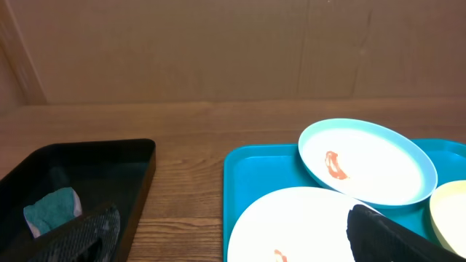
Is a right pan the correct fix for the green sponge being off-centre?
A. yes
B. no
B
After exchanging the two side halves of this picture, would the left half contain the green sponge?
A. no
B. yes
A
